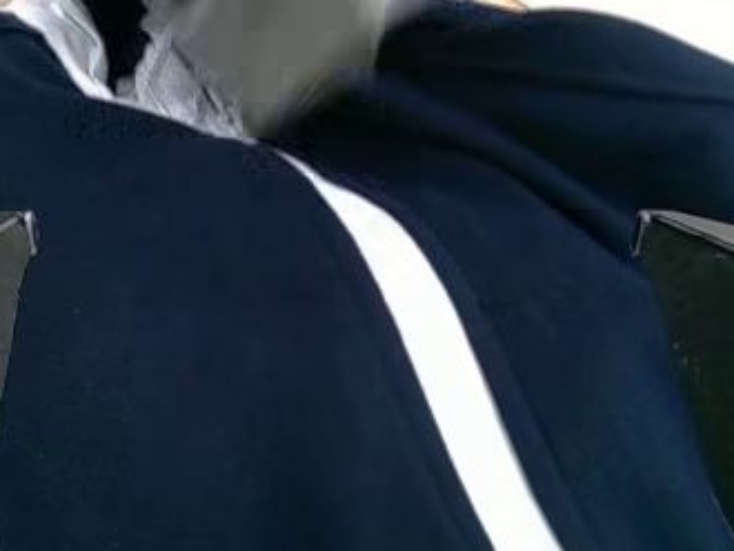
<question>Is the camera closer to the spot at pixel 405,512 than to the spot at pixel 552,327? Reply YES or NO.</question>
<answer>YES.</answer>
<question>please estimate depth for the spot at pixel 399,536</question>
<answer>Around 17 cm.</answer>
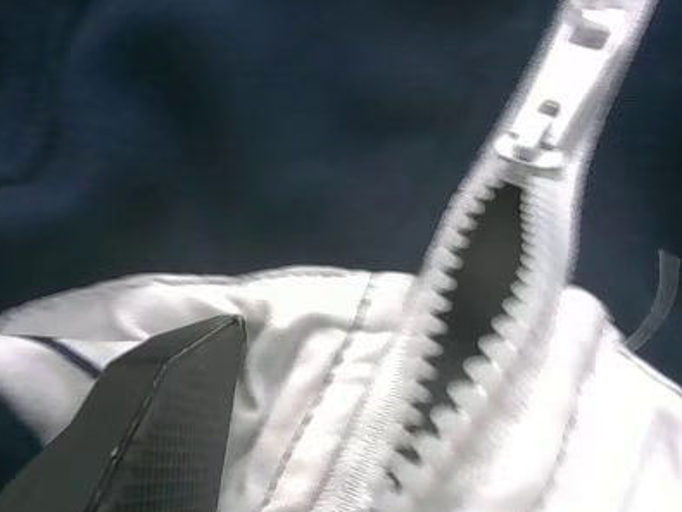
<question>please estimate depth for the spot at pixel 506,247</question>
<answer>Around 9 cm.</answer>
